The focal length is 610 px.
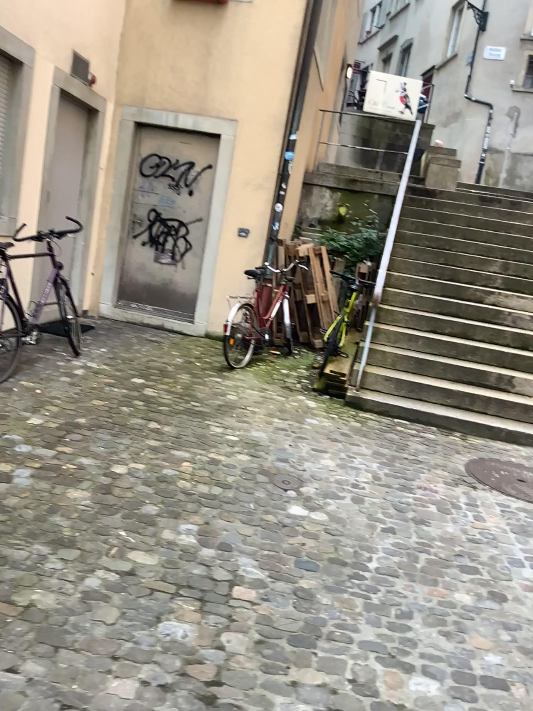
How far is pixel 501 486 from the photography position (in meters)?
3.98

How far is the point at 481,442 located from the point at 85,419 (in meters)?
2.96

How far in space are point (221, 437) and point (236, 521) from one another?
1.06 m

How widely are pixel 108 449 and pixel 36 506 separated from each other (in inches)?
29.5

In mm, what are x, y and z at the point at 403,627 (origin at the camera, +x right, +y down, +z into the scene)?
(535, 1062, 2415)

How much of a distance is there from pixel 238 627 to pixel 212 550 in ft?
1.67

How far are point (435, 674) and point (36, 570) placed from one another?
155 cm

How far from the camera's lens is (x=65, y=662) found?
2.00 m

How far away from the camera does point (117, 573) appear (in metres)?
2.48

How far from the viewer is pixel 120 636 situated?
7.03ft

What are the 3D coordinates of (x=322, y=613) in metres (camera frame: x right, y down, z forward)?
(0.22, 1.01, 2.43)

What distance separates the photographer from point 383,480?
149 inches

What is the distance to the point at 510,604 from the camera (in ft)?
8.78

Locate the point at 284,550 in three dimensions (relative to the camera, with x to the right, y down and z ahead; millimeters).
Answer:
(86, 893, 2837)

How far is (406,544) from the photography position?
10.0 ft

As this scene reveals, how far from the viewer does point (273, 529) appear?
3003 millimetres

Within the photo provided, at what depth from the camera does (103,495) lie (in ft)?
10.1

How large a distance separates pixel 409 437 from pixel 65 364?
9.04 ft
